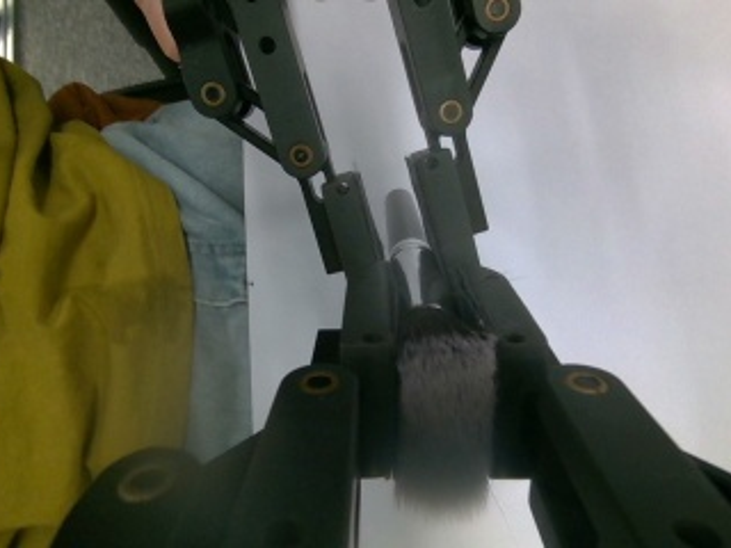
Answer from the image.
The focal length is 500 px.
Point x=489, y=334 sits 8.0 cm from the camera.
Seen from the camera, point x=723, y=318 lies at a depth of 20.9 cm.
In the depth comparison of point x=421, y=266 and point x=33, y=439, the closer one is point x=421, y=266.
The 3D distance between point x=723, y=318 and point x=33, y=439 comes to 34.2 cm.
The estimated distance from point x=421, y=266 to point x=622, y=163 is 16.6 cm.
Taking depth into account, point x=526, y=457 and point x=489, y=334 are 2.0 cm apart.
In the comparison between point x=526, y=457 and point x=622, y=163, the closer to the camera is point x=526, y=457.
